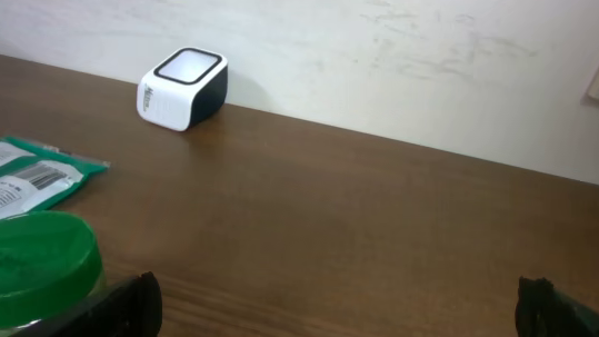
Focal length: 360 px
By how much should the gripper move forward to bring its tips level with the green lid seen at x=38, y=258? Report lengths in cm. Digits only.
8.1
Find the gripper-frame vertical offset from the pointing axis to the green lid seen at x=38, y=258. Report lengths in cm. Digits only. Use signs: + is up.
-5.4
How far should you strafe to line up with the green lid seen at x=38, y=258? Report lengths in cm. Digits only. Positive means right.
-15.6
